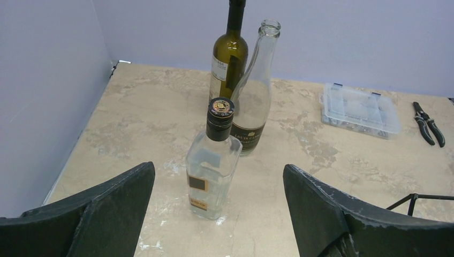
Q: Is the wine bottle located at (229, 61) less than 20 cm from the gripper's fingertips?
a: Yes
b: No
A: b
